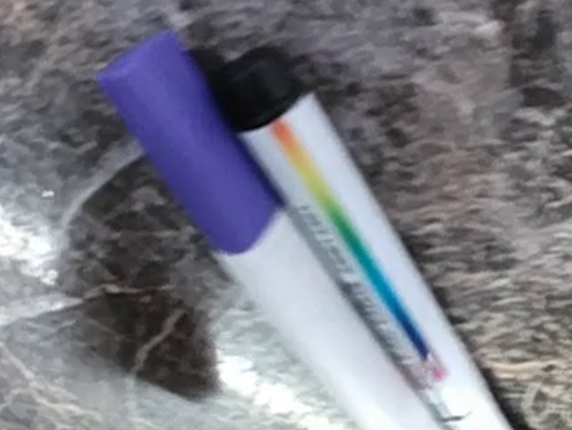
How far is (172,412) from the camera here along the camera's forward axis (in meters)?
0.11

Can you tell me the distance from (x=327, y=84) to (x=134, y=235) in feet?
0.12

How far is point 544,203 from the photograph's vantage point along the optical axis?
4.05 inches

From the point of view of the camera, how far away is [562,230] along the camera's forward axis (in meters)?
0.11

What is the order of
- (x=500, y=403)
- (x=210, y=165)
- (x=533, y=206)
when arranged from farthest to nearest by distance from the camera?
(x=500, y=403) > (x=533, y=206) > (x=210, y=165)

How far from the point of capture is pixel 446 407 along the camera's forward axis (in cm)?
10.6

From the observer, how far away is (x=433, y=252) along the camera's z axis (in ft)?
0.34

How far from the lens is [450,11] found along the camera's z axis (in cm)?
8.6

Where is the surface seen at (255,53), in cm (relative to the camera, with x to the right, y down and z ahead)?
(-0.4, -2.2, 8.4)

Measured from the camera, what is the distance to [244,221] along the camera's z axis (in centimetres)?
8.4

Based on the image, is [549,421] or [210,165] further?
[549,421]

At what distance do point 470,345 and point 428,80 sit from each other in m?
0.05

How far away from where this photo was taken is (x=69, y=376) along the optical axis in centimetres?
10.3

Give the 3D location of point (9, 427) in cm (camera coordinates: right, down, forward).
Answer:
(-5.2, 4.1, 10.7)

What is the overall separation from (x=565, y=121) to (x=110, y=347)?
86mm

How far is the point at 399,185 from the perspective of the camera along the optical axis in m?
0.10

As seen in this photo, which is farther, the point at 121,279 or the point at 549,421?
the point at 549,421

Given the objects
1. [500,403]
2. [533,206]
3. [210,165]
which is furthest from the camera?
[500,403]

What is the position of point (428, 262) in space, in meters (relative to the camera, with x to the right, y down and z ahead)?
(0.024, 0.008, 0.104)

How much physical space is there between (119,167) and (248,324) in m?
0.03

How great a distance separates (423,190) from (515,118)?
1.9 cm
